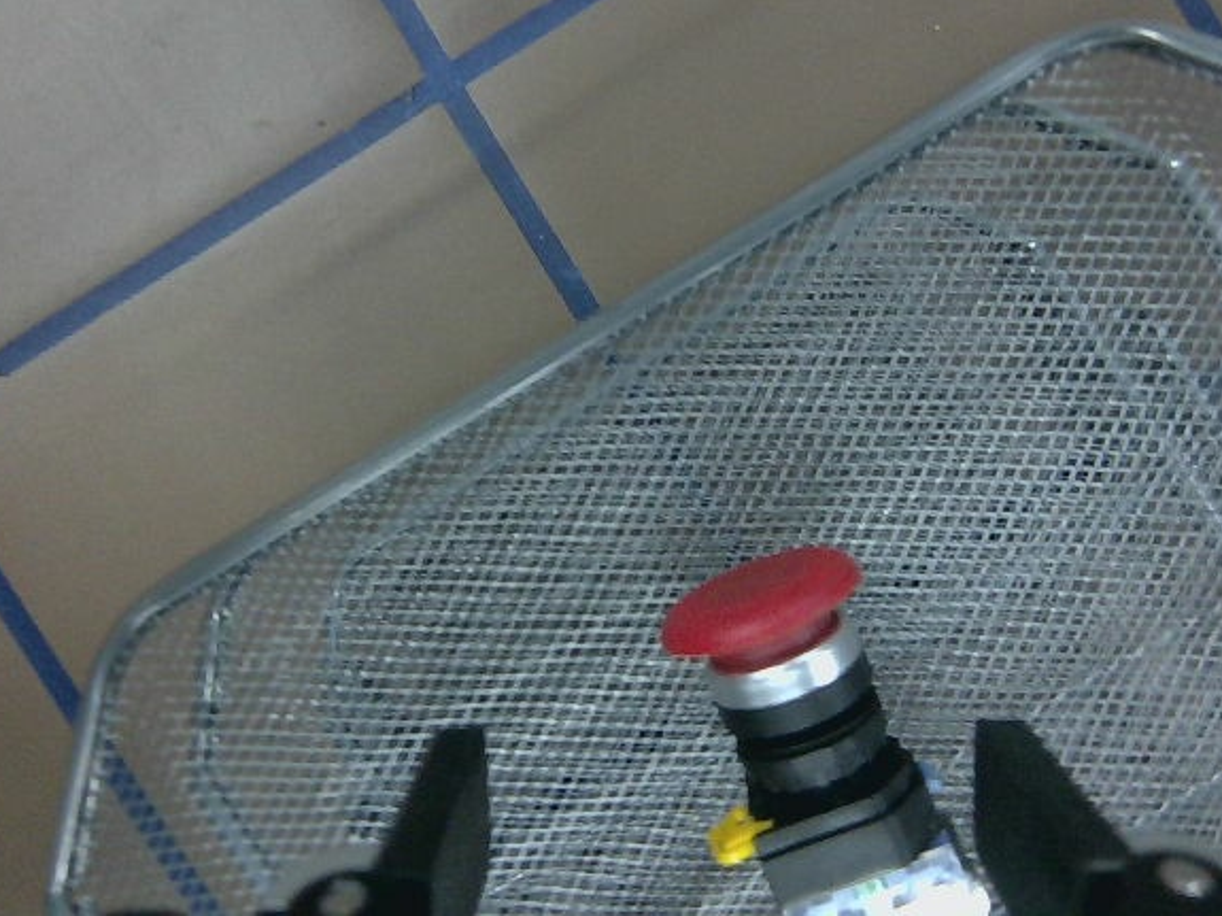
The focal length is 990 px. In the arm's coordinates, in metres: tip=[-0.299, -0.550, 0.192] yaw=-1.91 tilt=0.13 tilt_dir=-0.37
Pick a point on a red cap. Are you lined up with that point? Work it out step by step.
Red cap: pixel (761, 613)
Going straight down, the gripper lands at: (703, 643)
Gap right in the picture ~ 0.014 m
Gap up in the picture ~ 0.008 m
Picture right, in the arm's axes = (cos(yaw), sin(yaw)) = (cos(-1.91), sin(-1.91)) = (-0.333, -0.943)
Picture up, in the arm's axes = (-sin(yaw), cos(yaw)) = (0.943, -0.333)
Move = gap right * picture right + gap up * picture up = 0.014 * (-0.333, -0.943) + 0.008 * (0.943, -0.333) = (0.003, -0.016) m
Target = tip + move = (-0.299, -0.550) + (0.003, -0.016) = (-0.296, -0.566) m
Distance to move = sqrt(0.003**2 + (-0.016)**2) = 0.016 m
Lined up (within 0.02 m)? 0.016 < 0.02, so yes
